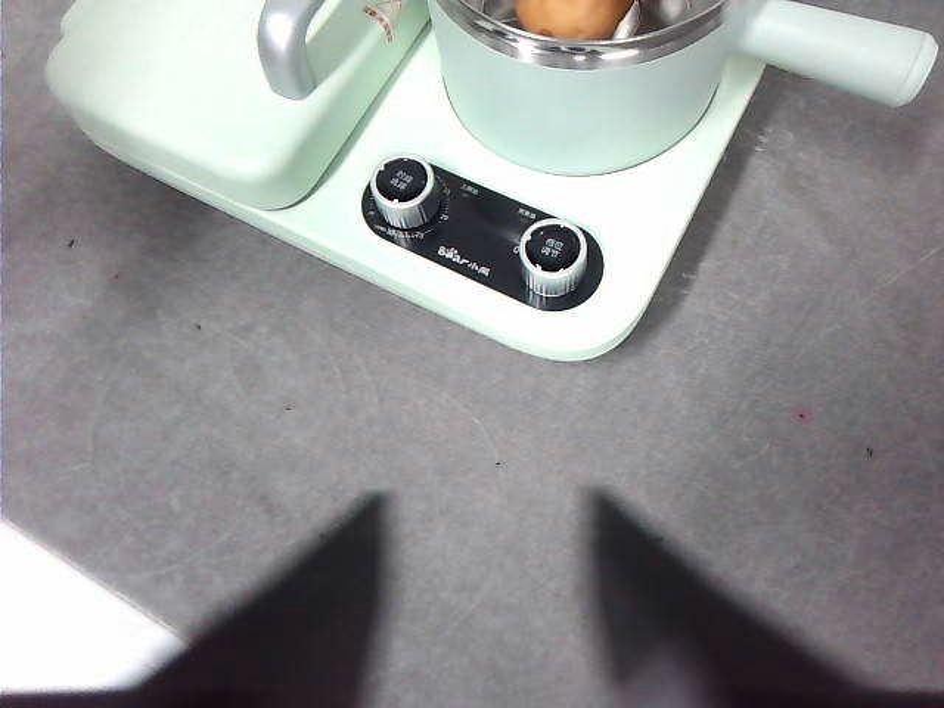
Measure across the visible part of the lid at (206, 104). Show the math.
Actual span ~ 16.8 cm
Endpoints: (64, 104), (369, 104)
Apparent span = 369 - 64 = 305 px
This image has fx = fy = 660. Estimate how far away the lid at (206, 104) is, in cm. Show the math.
Depth = focal length * actual span / apparent span = 660 * 16.8 / 305 = 36.4 cm
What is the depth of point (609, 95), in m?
0.300
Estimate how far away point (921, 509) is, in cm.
33.8
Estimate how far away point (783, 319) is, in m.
0.378
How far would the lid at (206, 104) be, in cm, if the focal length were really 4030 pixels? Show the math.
Depth = focal length * actual span / apparent span = 4030 * 16.8 / 305 = 222.0 cm
